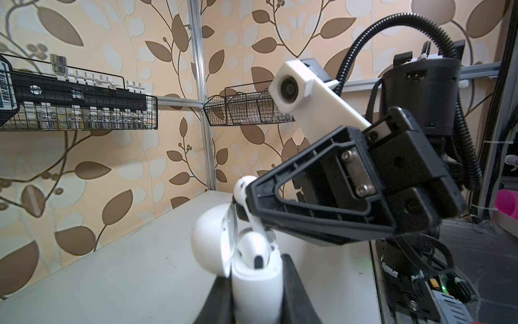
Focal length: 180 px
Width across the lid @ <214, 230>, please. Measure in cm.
Around 2.0 centimetres, I'd say.

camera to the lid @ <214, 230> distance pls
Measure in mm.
76 millimetres from the camera.

